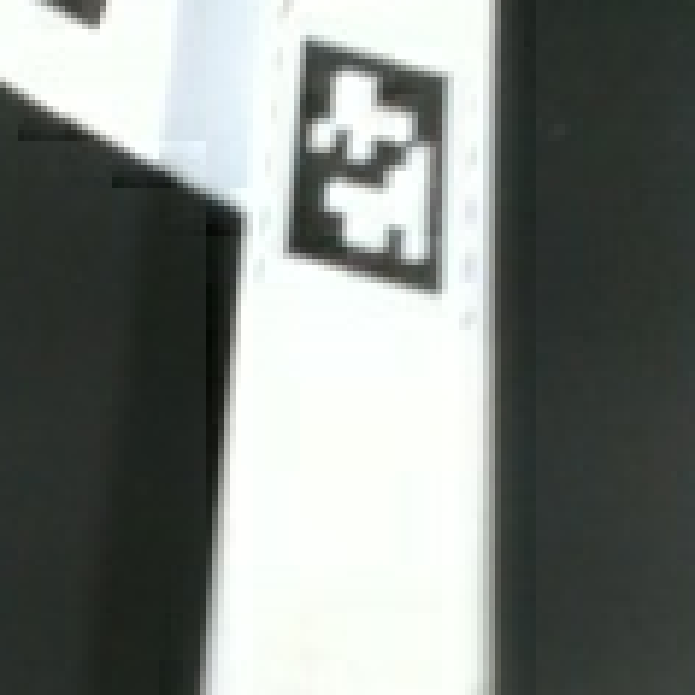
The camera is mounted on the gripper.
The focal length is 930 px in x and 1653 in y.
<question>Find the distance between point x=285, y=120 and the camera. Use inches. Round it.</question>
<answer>In camera coordinates, point x=285, y=120 has a depth of 5 in.</answer>
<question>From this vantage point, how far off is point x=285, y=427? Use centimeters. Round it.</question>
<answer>The z-distance from the camera to point x=285, y=427 is 11 cm.</answer>
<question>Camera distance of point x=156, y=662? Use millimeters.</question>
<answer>From the lens, point x=156, y=662 is about 130 mm away.</answer>
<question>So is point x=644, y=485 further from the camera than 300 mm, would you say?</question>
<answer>No.</answer>
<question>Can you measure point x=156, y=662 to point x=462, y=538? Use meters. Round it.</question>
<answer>The segment joining point x=156, y=662 and point x=462, y=538 has a length of 0.05 m.</answer>
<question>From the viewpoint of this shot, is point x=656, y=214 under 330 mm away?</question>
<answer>Yes.</answer>
